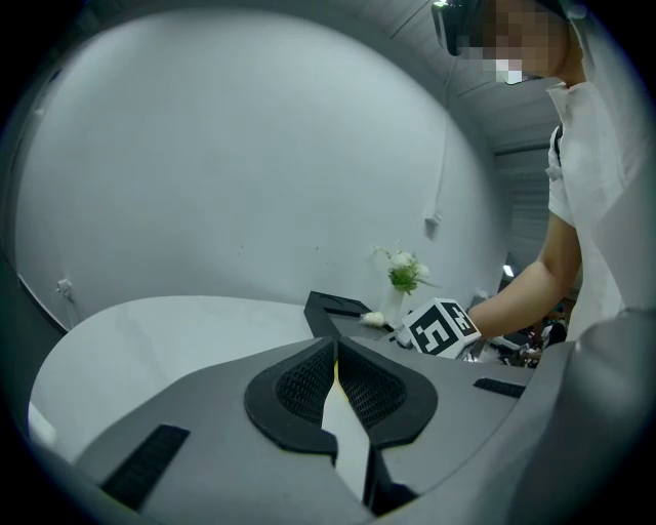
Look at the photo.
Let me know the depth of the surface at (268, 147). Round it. about 42 cm
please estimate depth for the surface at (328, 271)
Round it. about 58 cm
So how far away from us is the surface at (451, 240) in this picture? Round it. about 82 cm
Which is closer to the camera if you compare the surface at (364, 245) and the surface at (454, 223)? the surface at (364, 245)
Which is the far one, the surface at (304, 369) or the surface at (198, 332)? the surface at (198, 332)
